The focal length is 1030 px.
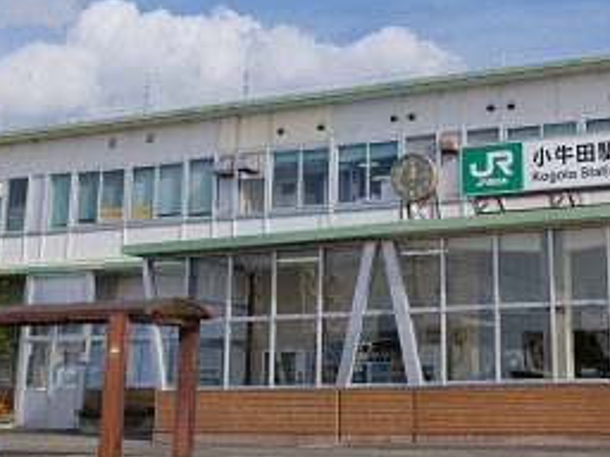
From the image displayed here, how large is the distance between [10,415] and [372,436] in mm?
12973

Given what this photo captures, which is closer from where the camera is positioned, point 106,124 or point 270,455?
point 270,455

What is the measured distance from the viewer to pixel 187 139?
2858cm

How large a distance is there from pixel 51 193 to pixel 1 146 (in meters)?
2.58

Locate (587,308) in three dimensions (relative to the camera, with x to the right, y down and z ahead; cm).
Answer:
(542, 156, 1949)

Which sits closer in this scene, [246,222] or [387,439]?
[387,439]

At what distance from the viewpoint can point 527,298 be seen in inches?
792

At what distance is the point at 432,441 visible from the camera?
67.0 ft

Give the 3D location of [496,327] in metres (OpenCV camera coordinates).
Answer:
(3.79, 1.97, 20.32)

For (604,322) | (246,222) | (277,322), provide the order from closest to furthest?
1. (604,322)
2. (277,322)
3. (246,222)

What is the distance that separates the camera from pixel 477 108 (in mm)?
24312

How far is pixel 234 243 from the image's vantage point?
2306 centimetres

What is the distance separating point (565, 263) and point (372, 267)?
418 centimetres

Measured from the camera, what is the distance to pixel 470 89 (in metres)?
24.5

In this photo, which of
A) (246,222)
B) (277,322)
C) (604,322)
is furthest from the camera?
(246,222)

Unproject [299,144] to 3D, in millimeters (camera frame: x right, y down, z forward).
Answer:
(-130, -2177, 26777)

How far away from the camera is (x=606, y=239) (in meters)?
19.4

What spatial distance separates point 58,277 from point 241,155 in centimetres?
636

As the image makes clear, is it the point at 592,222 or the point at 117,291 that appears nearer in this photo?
the point at 592,222

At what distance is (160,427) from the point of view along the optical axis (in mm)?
23595

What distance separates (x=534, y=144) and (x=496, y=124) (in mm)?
3135

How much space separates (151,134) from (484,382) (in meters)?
13.1

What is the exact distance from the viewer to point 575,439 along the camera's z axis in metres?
18.9
